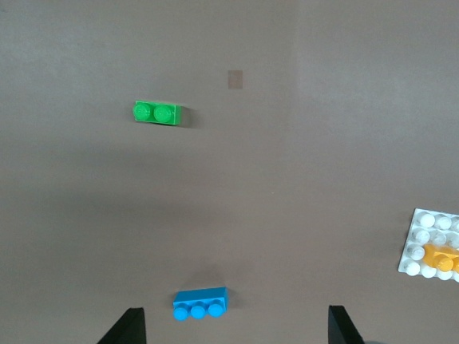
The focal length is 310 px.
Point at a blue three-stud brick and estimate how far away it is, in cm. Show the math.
Position in the image: (200, 303)
Opposite edges: (172, 307), (229, 301)
Size in pixels = sqrt((229 - 172)**2 + (307 - 301)**2) = 57 px
Real size ~ 10.2 cm
Distance = focal length * real size / size in pixels = 310 * 10.2 / 57 = 55.5 cm
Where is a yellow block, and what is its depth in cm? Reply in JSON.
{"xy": [448, 259], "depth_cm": 53.8}
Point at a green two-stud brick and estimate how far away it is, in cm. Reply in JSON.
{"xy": [158, 112], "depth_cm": 46.8}
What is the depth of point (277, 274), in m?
0.591
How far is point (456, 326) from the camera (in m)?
0.623
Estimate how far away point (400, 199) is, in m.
0.560
